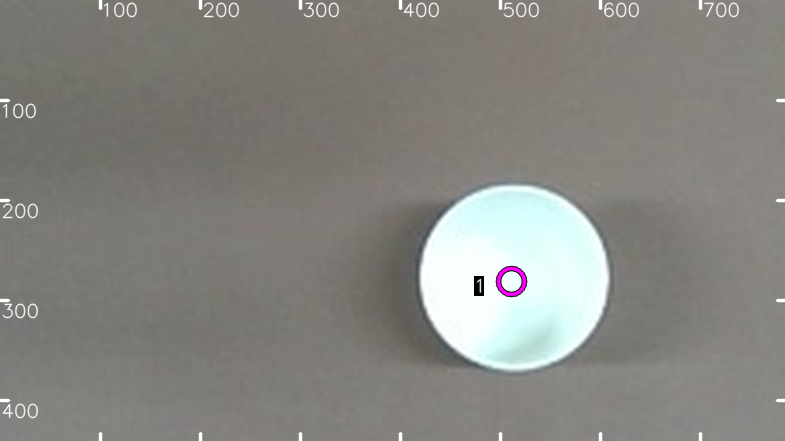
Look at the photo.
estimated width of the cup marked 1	77 millimetres.
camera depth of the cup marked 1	546 millimetres.
